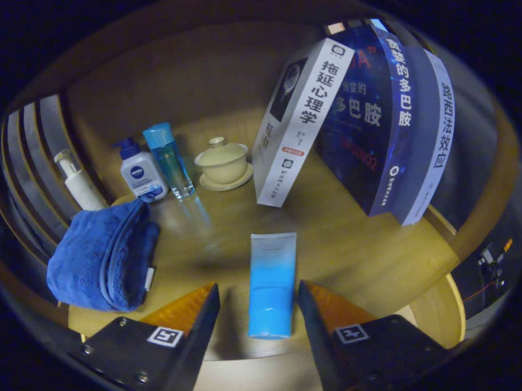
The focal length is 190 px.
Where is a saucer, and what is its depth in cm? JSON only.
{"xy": [218, 188], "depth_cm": 26.6}
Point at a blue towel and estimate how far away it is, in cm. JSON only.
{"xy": [113, 273], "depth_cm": 12.7}
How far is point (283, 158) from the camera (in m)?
0.19
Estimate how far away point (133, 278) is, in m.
0.15
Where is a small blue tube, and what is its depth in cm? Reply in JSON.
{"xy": [275, 297], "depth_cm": 12.6}
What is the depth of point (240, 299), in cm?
15.2
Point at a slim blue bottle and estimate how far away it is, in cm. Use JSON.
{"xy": [160, 139], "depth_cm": 20.7}
